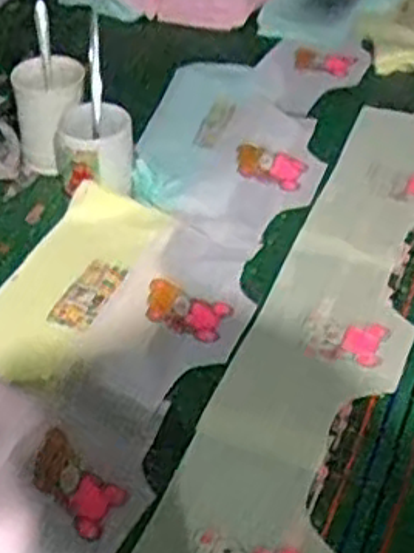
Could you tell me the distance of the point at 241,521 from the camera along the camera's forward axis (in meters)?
0.678

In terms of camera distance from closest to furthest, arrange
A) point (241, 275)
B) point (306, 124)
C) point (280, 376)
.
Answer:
point (280, 376)
point (241, 275)
point (306, 124)

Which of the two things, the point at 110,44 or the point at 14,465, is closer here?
the point at 14,465

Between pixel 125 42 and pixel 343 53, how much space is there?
0.333 meters

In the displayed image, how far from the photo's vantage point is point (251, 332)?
0.848 m

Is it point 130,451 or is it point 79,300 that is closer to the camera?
point 130,451

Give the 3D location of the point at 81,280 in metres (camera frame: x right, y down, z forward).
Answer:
(-0.127, 0.004, 0.875)

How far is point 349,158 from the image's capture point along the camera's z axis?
1.093 meters

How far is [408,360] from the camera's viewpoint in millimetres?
819

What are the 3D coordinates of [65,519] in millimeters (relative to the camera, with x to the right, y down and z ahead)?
(-110, 189, 652)

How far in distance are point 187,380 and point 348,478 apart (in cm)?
17.4

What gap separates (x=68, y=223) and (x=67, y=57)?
0.724ft

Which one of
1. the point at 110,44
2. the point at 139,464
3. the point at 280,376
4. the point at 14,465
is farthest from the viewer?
the point at 110,44

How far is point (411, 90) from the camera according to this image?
1201 mm

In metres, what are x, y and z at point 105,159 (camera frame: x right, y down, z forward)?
(-0.110, -0.125, 0.954)

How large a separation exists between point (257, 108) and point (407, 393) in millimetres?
465

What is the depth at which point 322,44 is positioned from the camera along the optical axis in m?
1.258

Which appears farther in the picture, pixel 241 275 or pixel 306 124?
pixel 306 124

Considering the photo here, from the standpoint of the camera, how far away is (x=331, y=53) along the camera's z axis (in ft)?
4.097

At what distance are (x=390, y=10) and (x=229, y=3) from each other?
0.748 ft

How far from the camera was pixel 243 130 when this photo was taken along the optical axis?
3.565 ft

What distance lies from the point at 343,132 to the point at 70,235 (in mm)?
405

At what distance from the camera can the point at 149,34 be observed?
1.341 m
